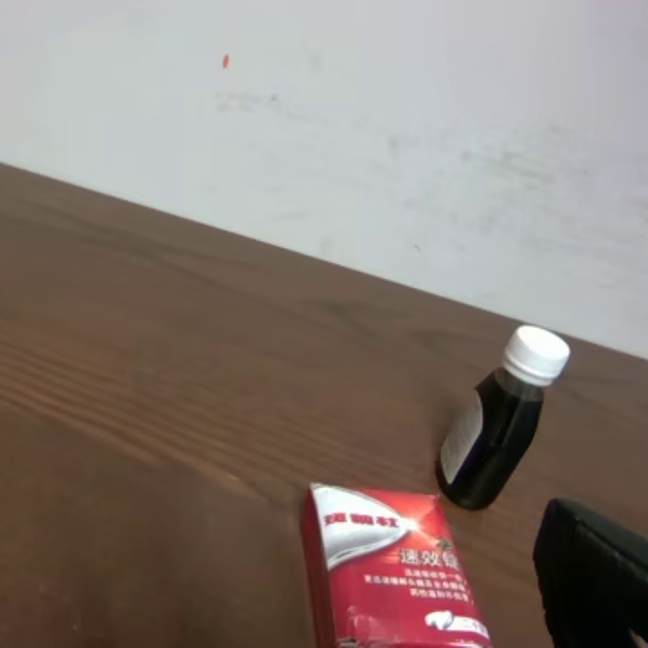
Input: How far are the tips of the gripper jaws from the red box at (387, 576), in cm? Tell me briefly.
Output: The red box at (387, 576) is 18.7 centimetres away.
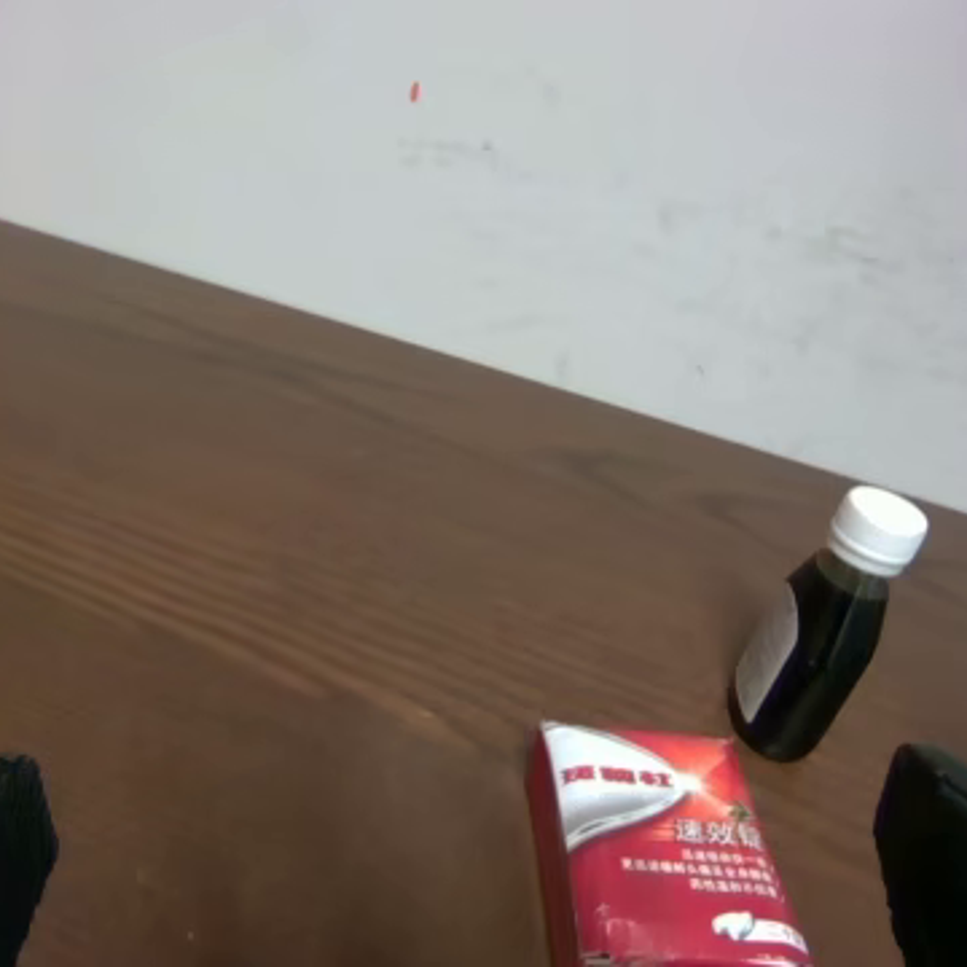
Input: How far are the tips of the gripper jaws from the white cap at (877, 522), in cm? Tell me briefly.
Output: The white cap at (877, 522) is 26.4 centimetres away.
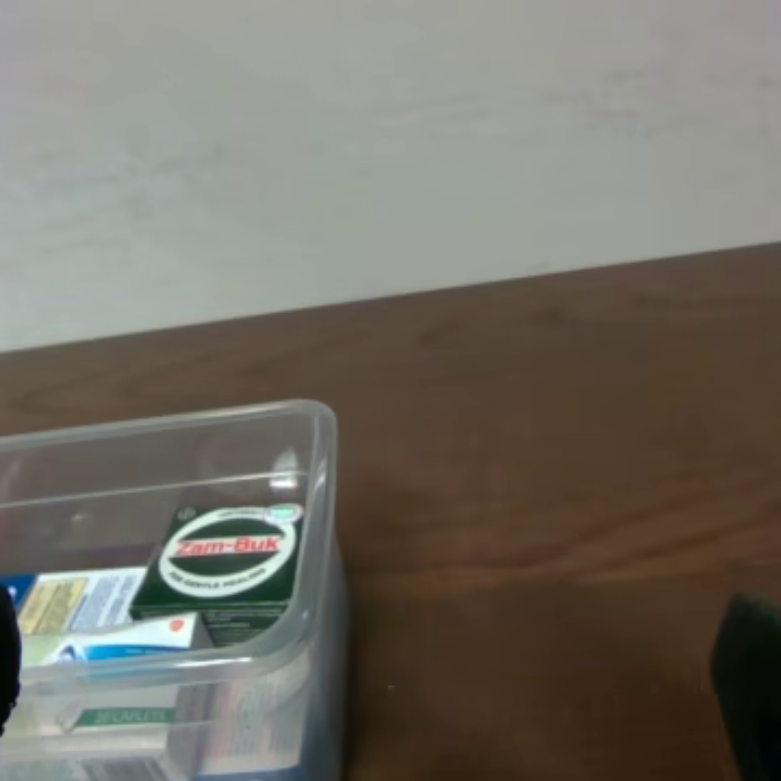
Input: How far are the tips of the gripper jaws from the green pack at (224, 567), in cm? Tell me briefly.
Output: The green pack at (224, 567) is 19.3 centimetres away.
